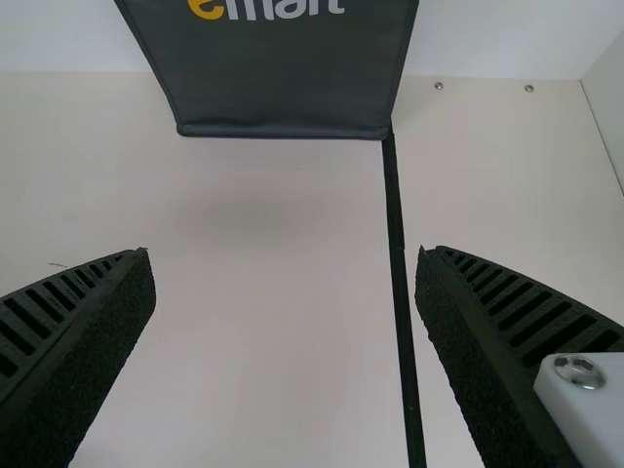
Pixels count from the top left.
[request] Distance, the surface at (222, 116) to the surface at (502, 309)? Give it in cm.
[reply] approx. 47.9 cm
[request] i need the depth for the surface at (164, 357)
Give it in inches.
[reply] approx. 16.0 in
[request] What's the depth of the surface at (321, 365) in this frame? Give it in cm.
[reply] approx. 40.8 cm
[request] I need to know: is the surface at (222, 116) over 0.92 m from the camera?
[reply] no
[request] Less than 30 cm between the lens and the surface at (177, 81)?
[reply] no
